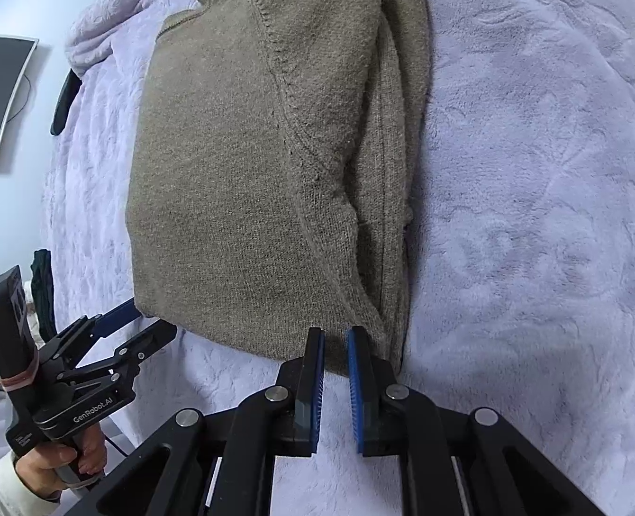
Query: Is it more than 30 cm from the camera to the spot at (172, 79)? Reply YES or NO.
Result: NO
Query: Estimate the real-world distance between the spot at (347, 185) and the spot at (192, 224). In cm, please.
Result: 9.4
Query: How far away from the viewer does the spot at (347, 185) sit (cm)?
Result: 12.3
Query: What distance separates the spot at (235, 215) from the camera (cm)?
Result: 14.7
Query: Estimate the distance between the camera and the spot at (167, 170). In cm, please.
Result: 16.8
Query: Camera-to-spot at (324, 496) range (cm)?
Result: 13.4
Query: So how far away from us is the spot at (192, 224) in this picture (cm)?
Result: 15.9
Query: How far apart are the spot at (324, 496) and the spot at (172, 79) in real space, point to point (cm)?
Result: 30.8
